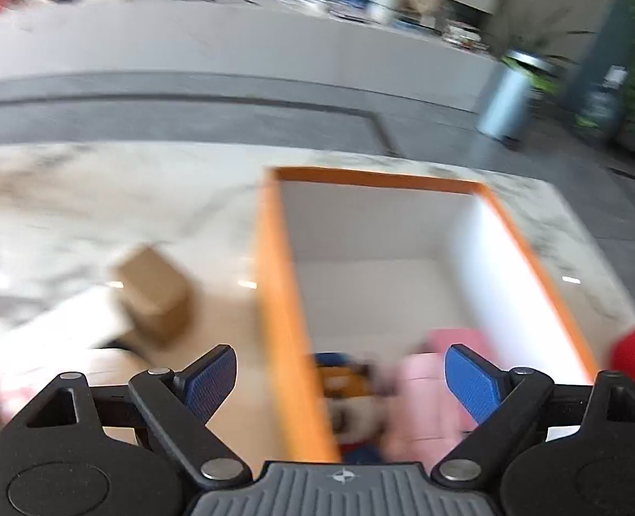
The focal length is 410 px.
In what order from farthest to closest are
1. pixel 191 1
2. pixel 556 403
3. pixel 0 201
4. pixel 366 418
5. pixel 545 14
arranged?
pixel 545 14 > pixel 191 1 > pixel 0 201 > pixel 366 418 > pixel 556 403

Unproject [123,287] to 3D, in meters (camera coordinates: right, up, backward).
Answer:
(-0.147, -0.022, -0.280)

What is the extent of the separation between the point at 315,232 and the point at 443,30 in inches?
68.10

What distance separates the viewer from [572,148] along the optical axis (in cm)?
196.5

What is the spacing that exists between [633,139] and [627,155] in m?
0.22

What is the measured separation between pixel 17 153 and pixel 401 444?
1.805 ft

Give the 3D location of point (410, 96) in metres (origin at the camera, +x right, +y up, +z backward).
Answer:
(0.424, 0.749, -1.728)

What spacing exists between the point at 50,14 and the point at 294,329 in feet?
5.56

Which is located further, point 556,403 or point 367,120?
point 367,120

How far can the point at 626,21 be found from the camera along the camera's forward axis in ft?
5.29

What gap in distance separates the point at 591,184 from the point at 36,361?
7.434 ft

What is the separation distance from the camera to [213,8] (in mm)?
1290

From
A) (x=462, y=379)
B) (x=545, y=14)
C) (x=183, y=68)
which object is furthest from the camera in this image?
(x=545, y=14)

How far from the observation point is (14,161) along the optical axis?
0.41m

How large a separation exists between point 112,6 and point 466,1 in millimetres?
1603

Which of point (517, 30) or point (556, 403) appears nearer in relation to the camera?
point (556, 403)

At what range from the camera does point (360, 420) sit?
247 mm

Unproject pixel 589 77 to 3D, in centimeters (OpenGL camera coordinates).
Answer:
(169.8, 114.1, -193.5)

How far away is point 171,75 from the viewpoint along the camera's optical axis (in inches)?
56.57

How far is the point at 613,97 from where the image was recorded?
72.72 inches

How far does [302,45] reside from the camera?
147.3 cm

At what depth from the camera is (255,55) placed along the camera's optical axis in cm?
147.1

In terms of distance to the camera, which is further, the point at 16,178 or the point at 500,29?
the point at 500,29
